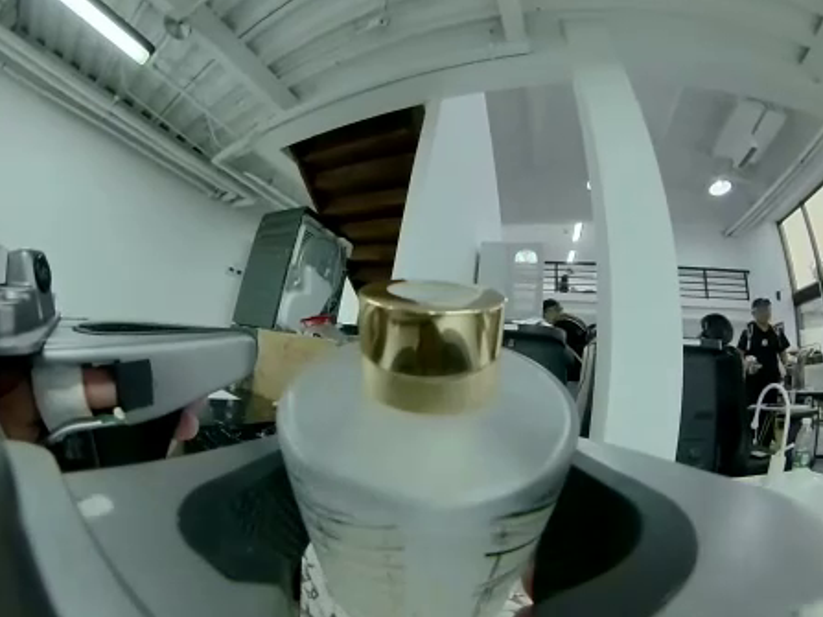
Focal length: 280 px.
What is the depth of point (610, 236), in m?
0.747
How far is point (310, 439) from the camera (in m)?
0.066
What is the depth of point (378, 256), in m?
2.686
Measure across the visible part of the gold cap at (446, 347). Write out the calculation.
Physical size ≈ 3.7 cm
Edges: (361, 343), (497, 350)
Size in the image = √((497 - 361)² + (350 - 343)²) = 136 px
